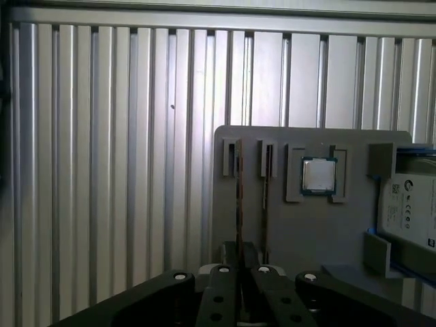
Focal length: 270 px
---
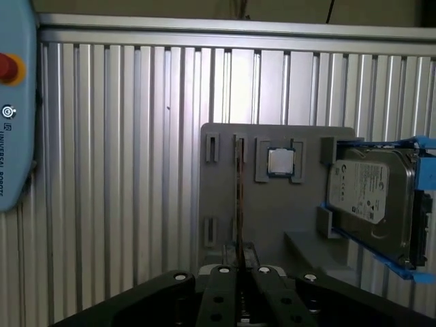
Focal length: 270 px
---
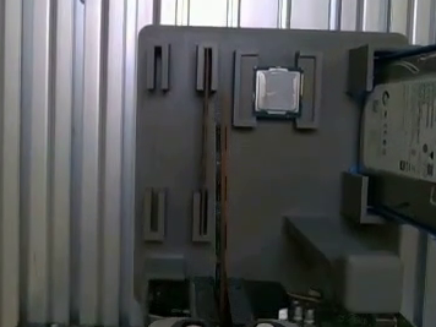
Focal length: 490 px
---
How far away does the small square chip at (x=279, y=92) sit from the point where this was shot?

14.1 inches

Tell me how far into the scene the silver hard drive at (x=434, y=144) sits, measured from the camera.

10.8 inches

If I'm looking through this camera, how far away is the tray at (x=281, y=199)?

14.8 inches

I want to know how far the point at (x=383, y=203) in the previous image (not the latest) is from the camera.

9.7 inches

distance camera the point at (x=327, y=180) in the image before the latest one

14.2 inches

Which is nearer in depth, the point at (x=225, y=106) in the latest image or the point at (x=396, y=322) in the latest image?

The point at (x=396, y=322) in the latest image

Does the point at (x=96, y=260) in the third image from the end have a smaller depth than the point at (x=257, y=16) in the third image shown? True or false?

True

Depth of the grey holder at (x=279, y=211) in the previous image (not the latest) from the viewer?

14.3 inches

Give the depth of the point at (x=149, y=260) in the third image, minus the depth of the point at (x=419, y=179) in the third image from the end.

5.8 inches

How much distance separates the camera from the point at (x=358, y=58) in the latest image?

13.8 inches

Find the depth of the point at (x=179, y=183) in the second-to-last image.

14.4 inches

